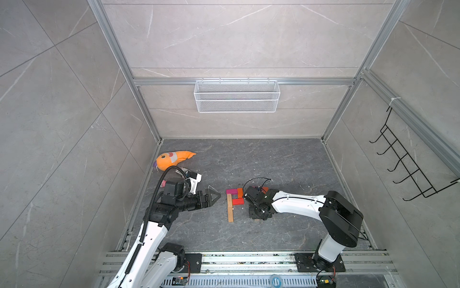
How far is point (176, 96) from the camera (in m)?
1.02
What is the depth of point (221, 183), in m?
1.00
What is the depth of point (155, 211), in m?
0.52
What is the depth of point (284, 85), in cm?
97.7
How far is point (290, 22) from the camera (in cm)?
74.4
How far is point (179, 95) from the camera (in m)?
1.02
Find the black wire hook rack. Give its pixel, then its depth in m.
(393, 142), 0.737 m
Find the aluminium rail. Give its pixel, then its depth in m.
(213, 263), 0.762 m
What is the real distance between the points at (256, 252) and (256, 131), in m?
0.74
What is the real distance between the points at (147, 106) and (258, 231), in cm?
95.8
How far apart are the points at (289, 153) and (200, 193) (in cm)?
71.9
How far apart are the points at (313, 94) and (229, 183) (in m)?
0.71
